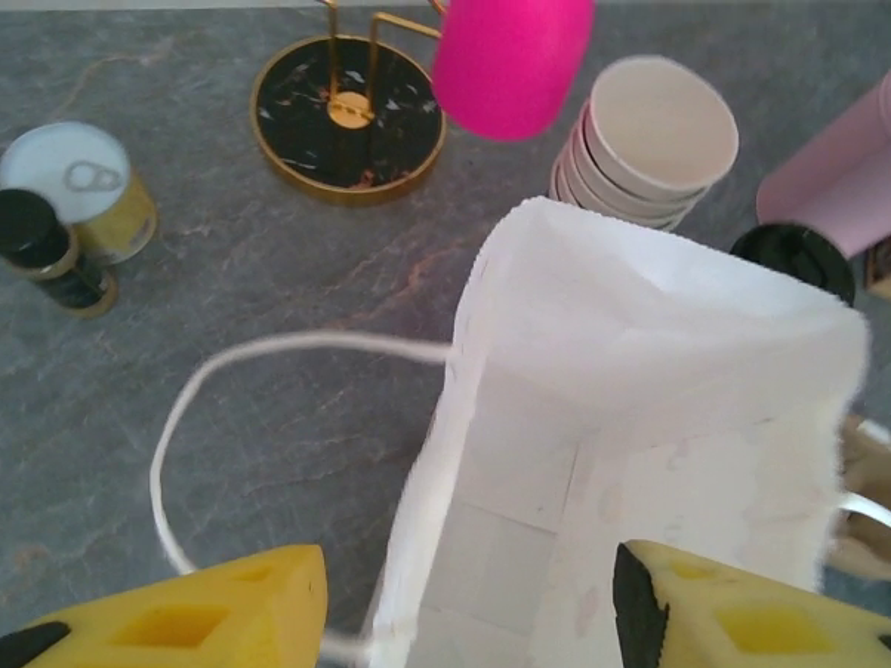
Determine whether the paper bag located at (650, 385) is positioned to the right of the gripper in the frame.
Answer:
yes
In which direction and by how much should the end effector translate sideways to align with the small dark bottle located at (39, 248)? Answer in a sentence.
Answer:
It's 23.5cm to the left.
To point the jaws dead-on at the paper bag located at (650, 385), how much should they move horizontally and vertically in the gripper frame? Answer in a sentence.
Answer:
It's 8.8cm to the right and 5.8cm down.
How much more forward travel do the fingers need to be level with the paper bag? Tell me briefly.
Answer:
Looks like 17.0cm.
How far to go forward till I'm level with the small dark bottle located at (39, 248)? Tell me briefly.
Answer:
24.1cm in the pointing direction.
